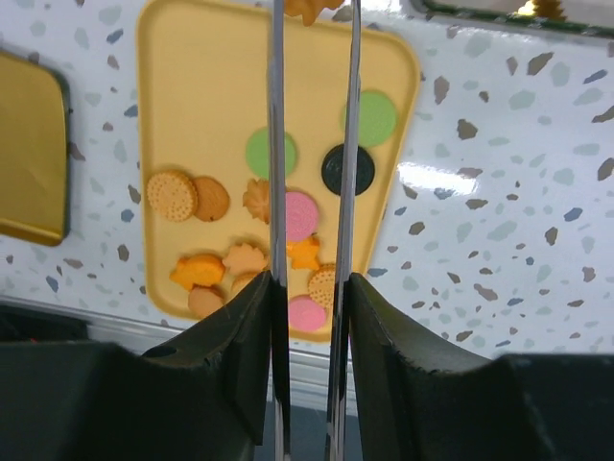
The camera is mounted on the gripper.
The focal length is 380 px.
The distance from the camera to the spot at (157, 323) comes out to 43 cm.
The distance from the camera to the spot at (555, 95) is 30 cm.
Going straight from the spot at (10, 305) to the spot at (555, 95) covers 59 cm.
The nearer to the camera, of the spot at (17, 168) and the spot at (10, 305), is the spot at (17, 168).
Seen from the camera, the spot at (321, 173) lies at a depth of 32 cm.
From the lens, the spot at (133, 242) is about 39 cm away.
